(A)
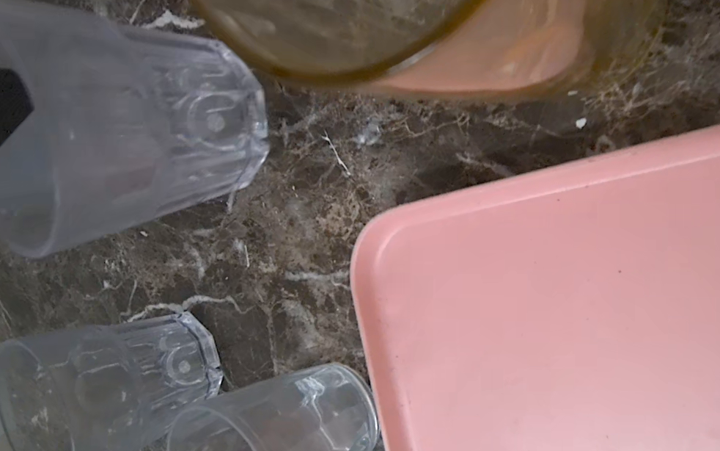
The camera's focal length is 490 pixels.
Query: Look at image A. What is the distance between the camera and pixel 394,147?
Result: approximately 0.245 metres
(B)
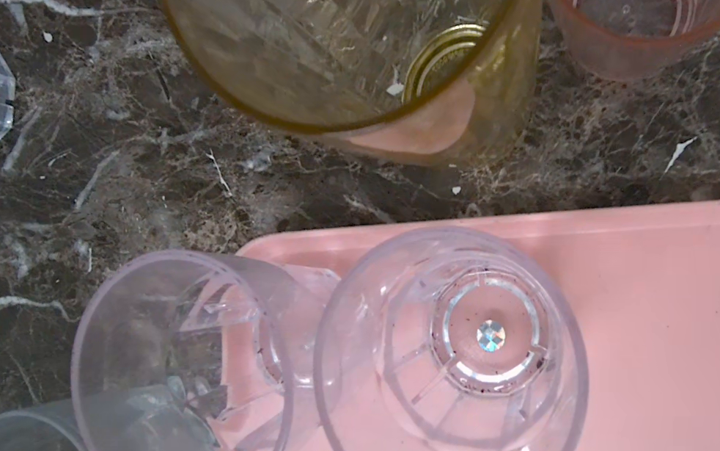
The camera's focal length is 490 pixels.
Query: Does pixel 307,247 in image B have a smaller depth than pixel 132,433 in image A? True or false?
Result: true
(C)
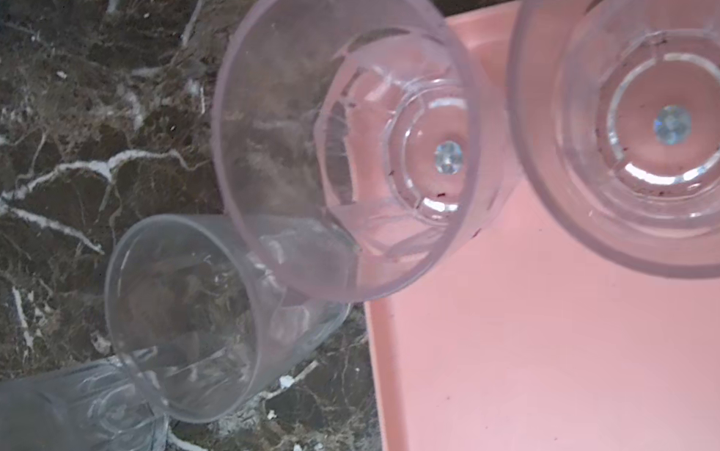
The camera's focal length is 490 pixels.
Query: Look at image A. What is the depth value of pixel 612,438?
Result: approximately 0.182 metres
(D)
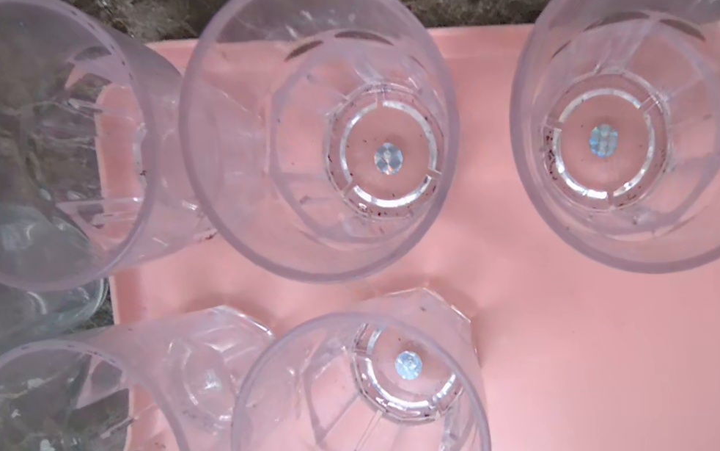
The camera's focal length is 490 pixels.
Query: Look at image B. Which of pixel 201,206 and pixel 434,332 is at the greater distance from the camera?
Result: pixel 201,206
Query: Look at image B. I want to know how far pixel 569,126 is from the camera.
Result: approximately 0.214 metres
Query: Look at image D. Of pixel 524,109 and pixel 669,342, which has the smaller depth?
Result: pixel 524,109
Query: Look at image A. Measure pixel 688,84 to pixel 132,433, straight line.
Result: approximately 0.326 metres
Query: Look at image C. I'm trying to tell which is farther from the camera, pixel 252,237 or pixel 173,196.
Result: pixel 173,196
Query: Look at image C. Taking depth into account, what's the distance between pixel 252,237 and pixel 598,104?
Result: approximately 0.133 metres
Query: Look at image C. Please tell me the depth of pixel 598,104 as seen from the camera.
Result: approximately 0.180 metres
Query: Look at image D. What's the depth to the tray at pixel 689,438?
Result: approximately 0.203 metres
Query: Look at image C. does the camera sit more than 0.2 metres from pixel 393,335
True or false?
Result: true
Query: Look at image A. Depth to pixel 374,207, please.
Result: approximately 0.257 metres
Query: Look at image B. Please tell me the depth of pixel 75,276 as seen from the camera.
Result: approximately 0.326 metres
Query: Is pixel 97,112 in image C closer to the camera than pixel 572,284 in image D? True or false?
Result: false
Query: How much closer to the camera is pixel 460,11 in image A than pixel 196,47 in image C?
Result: 0.228 metres
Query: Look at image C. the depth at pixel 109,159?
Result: approximately 0.333 metres
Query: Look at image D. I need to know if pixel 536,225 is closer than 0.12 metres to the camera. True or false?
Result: false
